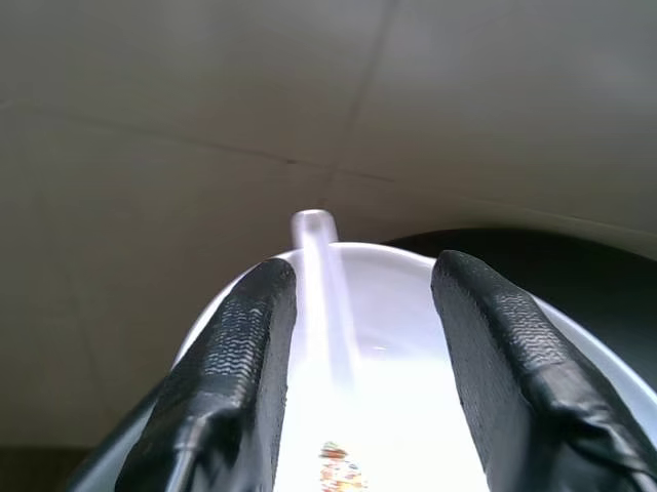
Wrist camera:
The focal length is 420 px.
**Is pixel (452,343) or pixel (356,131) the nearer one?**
Pixel (452,343) is the nearer one.

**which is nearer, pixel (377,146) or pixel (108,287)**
Pixel (377,146) is closest.

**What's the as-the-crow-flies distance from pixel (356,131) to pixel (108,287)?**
My estimate is 9.8 inches.

